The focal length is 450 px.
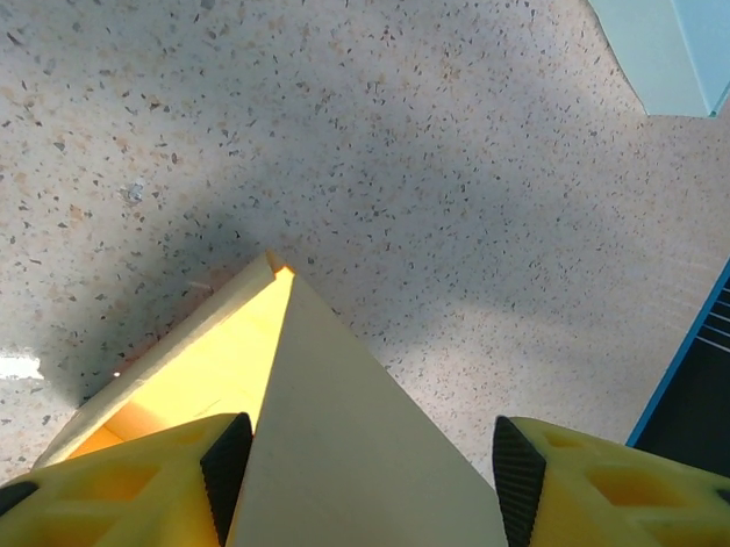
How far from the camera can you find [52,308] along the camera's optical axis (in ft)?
0.529

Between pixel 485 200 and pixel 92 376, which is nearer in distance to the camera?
pixel 92 376

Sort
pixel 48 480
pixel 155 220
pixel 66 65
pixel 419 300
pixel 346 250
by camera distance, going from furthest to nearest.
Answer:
pixel 419 300 > pixel 346 250 > pixel 155 220 > pixel 66 65 > pixel 48 480

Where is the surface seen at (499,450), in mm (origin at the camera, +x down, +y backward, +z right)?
(36, -92, 27)

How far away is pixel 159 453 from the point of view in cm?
7.1

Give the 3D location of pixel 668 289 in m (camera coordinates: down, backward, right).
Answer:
(0.017, -0.479, 0.326)

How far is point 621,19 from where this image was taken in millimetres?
252

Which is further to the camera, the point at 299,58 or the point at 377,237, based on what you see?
the point at 377,237

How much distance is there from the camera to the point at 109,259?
16.6 cm

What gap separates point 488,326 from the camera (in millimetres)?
316

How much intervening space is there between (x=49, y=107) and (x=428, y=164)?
0.161 metres

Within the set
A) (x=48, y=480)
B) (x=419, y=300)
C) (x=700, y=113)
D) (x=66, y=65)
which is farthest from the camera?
(x=700, y=113)

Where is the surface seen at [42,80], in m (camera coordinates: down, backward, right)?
(-0.059, -0.137, -0.099)

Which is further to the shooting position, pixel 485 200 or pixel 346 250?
pixel 485 200

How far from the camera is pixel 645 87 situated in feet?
0.982

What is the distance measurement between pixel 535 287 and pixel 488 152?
0.405ft

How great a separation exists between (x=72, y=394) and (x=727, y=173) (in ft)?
1.893

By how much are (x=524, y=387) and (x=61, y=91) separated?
36.4 cm

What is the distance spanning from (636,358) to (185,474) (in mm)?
550

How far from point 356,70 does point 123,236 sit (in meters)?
0.115

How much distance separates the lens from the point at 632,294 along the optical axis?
432mm

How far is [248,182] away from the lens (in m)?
0.184

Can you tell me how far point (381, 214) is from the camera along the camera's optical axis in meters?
0.228
